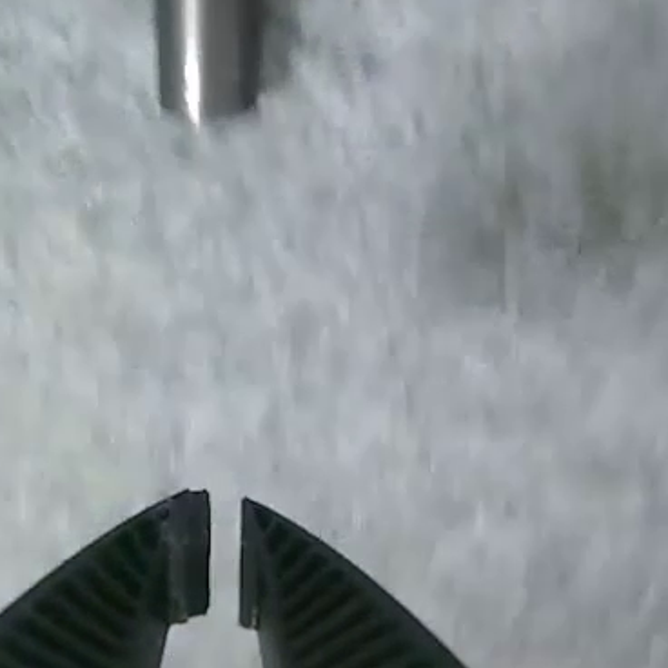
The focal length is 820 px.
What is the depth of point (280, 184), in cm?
16.0
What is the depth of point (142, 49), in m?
0.148
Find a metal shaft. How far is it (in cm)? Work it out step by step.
Pixel: (211, 31)
Opposite edges: (155, 38), (262, 38)
Size in pixels = 262 - 155 = 107 px
True size ≈ 1.9 cm
Distance = focal length × true size / size in pixels = 820 × 1.9 / 107 = 14.6 cm
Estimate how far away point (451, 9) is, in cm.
14.3
